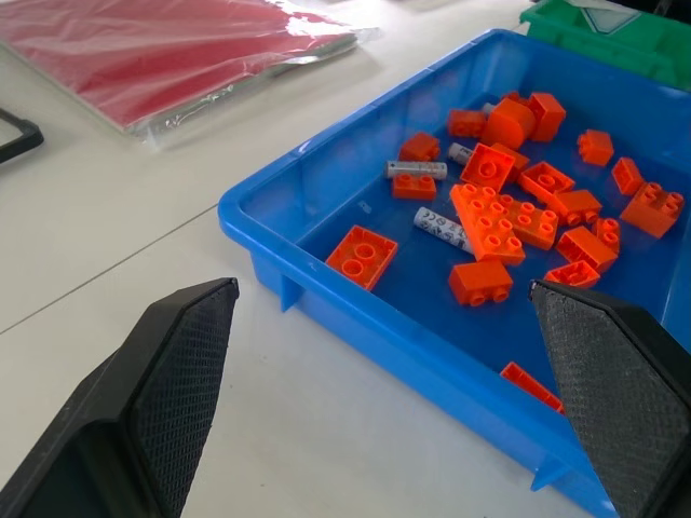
Is point (375, 453) farther from the camera than point (501, 182)? (Y/N) N
Is the small brick located at (412, 187) farther from the camera than point (281, 167)? (Y/N) Y
Is the rounded brick located at (507, 121) farther from the camera than point (416, 290)? (Y/N) Y
Is point (452, 229) farther from the camera than point (434, 94)? (Y/N) N
Can you tell how far point (98, 78) is from the camera in millimetres? Reply in plain English. Approximately 337 millimetres.
